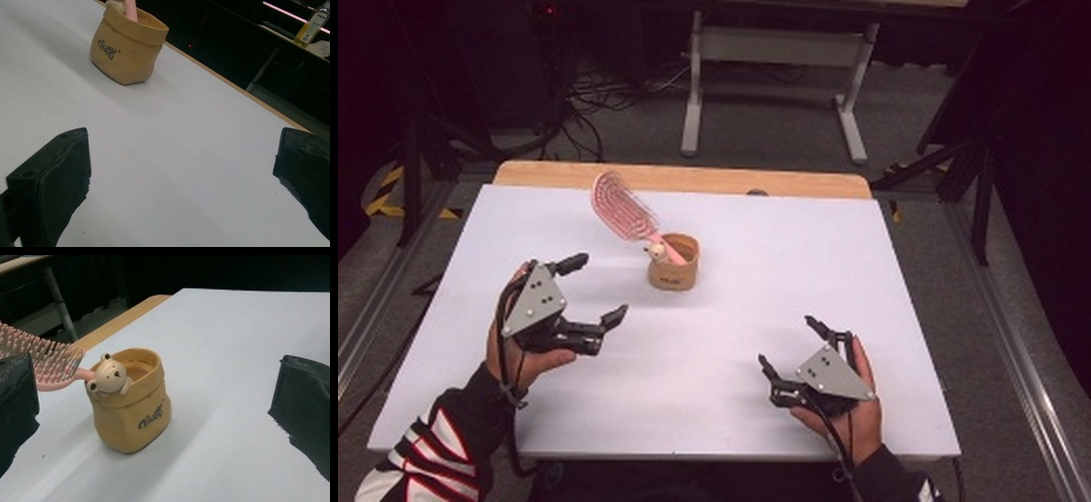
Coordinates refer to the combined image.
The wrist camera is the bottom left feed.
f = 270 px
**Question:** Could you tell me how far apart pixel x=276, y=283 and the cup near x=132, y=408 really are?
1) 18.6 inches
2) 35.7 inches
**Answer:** 2

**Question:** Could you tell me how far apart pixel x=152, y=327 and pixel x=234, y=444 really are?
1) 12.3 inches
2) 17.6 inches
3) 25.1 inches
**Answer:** 1

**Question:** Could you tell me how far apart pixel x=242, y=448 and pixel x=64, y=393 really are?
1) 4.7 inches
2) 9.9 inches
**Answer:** 2

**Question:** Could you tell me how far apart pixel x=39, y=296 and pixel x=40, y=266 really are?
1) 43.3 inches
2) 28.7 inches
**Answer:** 2

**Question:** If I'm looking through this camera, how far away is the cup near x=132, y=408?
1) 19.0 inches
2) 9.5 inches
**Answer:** 2

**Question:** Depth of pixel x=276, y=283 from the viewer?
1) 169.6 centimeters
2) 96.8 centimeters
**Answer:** 2

